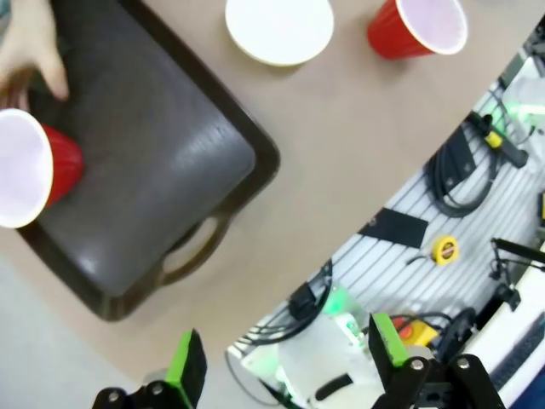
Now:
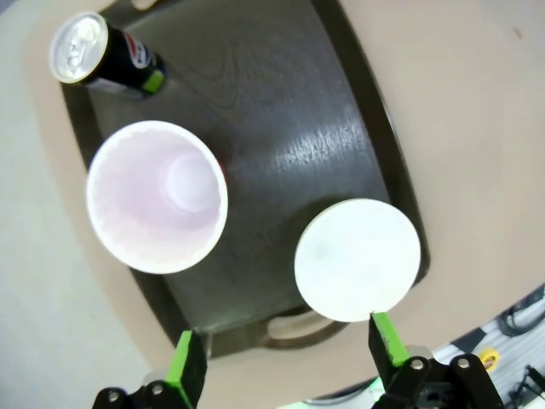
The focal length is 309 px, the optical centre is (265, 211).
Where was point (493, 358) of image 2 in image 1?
[451, 244]
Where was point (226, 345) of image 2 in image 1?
[133, 296]
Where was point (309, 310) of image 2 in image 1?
[191, 236]
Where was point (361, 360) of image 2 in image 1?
[273, 274]
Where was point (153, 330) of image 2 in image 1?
[77, 309]
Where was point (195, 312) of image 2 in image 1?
[100, 276]
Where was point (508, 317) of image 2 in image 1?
[445, 198]
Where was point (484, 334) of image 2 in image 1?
[427, 223]
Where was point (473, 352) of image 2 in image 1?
[425, 245]
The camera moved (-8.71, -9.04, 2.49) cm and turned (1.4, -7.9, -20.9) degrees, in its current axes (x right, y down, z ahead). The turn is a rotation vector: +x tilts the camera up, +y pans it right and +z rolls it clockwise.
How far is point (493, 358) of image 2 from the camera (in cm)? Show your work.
Match in image 1: (451, 244)
Lens distortion: too large to triangulate
Depth by eye ≈ 50.1 cm
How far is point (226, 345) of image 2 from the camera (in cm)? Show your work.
Match in image 1: (133, 296)
Lens distortion: too large to triangulate
Depth by eye ≈ 30.4 cm
